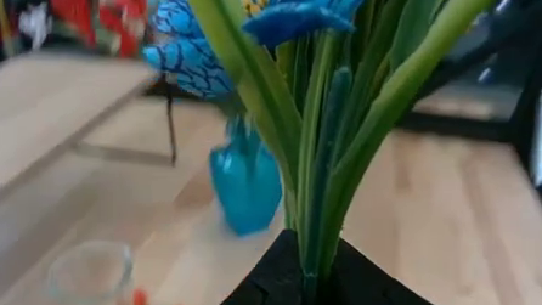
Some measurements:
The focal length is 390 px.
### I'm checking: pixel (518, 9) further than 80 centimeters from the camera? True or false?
false

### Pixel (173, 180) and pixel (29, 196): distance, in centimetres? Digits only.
18.8

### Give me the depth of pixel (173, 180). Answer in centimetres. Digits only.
55.3

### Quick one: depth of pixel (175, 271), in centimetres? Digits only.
40.5

